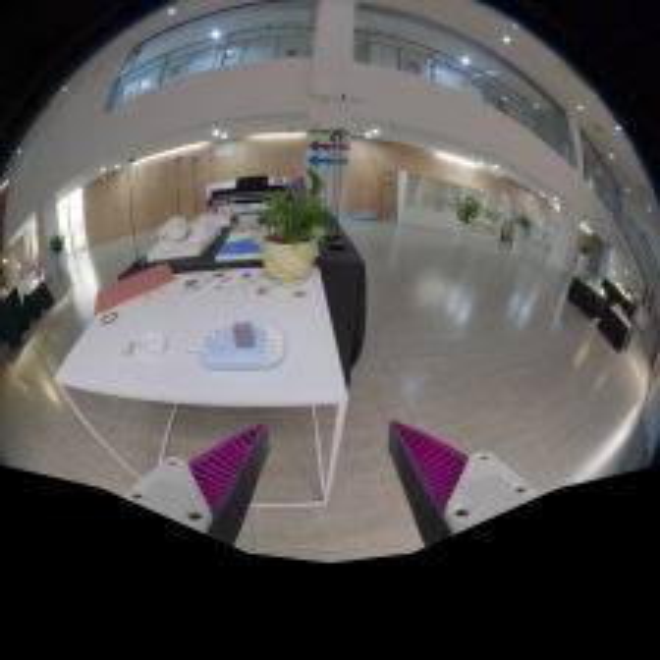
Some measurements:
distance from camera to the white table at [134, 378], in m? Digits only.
0.43
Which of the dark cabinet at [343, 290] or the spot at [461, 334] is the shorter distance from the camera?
dark cabinet at [343, 290]
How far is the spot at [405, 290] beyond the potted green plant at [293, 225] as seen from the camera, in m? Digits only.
2.01
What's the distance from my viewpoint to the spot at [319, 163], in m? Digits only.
3.16
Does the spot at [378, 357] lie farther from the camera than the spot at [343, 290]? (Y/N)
Y
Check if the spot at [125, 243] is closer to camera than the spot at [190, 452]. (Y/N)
N
